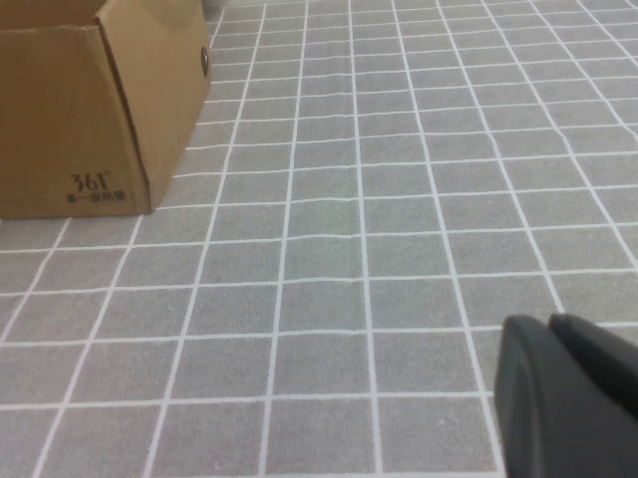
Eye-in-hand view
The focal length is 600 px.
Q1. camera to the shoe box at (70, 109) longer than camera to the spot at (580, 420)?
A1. Yes.

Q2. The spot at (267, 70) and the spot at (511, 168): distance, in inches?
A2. 10.4 inches.

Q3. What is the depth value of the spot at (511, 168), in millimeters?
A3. 408 millimeters.

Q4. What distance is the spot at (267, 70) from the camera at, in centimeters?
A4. 56.8 centimeters.

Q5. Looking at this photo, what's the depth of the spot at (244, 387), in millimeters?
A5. 281 millimeters.

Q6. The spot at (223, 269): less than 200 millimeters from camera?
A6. No.

